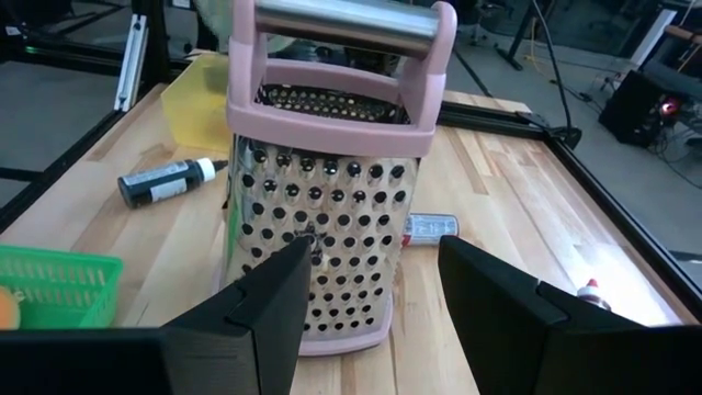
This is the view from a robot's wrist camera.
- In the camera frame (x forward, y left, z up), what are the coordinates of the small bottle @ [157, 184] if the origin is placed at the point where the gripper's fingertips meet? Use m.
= 0.266, 0.214, 0.029
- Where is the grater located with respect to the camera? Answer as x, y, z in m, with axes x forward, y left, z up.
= 0.176, 0.008, 0.035
